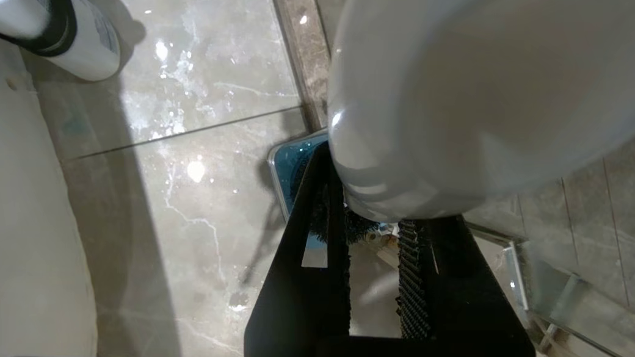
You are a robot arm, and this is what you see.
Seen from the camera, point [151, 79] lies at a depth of 483 millimetres.
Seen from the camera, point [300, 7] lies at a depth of 469 millimetres.
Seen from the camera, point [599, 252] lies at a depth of 612 millimetres.
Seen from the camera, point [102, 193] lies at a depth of 481 millimetres.
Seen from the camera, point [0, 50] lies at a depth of 419 millimetres.
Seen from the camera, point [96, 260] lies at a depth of 485 millimetres.
